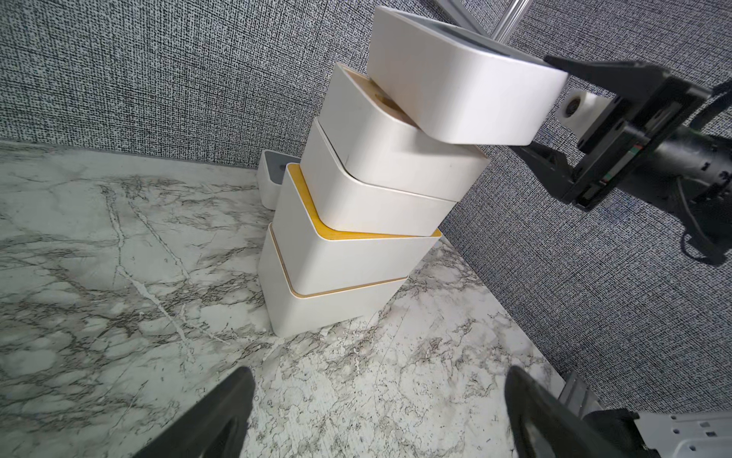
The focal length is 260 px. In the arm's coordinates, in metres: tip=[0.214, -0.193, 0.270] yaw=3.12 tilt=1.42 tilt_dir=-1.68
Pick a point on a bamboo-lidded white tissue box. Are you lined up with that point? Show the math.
Bamboo-lidded white tissue box: at (387, 153)
Going straight down, the gripper lands: below the picture
Offset right in the picture ≈ 0.003 m
Offset up in the picture ≈ 0.172 m
Picture right, in the arm's axes = (cos(yaw), sin(yaw)) = (cos(3.12), sin(3.12)) = (-1.000, 0.022)
Picture up, in the arm's axes = (-sin(yaw), cos(yaw)) = (-0.022, -1.000)
Move = offset right × picture right + offset up × picture up = 0.003 × (-1.000, 0.022) + 0.172 × (-0.022, -1.000) = (-0.007, -0.172) m
Goal = tip + move = (0.214, -0.193) + (-0.007, -0.172) = (0.207, -0.365) m
Length of the move = √((-0.007)² + (-0.172)²) = 0.172 m
Lined up (within 0.02 m)? 0.172 ≥ 0.02, so no
